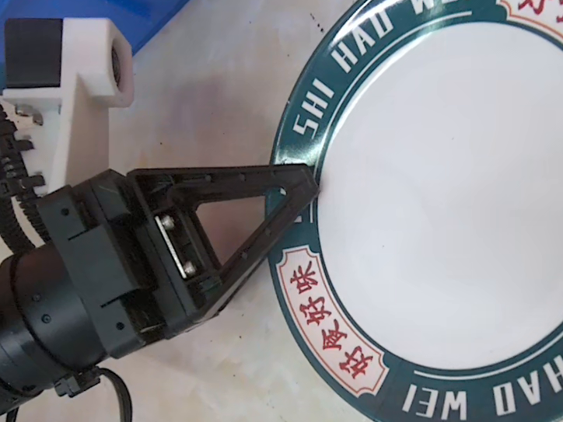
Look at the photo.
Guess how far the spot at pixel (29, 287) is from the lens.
222 millimetres or so.
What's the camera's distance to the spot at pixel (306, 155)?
258 millimetres or so.
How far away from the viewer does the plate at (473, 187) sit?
It's 209 millimetres away.
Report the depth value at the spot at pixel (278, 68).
Its depth is about 294 millimetres.
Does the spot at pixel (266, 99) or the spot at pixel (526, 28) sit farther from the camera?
The spot at pixel (266, 99) is the more distant one.
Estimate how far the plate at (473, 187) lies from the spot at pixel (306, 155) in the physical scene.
I get 84 millimetres.
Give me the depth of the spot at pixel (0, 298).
Around 226 millimetres.
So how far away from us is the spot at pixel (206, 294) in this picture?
That's 226 millimetres.
